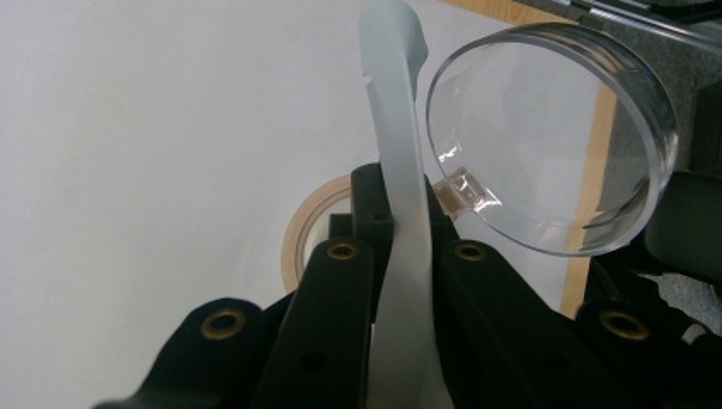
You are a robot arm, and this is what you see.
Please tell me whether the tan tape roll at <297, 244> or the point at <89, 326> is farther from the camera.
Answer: the point at <89, 326>
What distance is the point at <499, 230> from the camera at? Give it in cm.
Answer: about 14.8 cm
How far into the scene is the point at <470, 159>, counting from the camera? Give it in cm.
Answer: about 15.0 cm
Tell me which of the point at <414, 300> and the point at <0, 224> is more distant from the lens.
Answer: the point at <0, 224>
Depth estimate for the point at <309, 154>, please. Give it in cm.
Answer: about 26.8 cm
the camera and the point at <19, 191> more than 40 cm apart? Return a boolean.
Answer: false
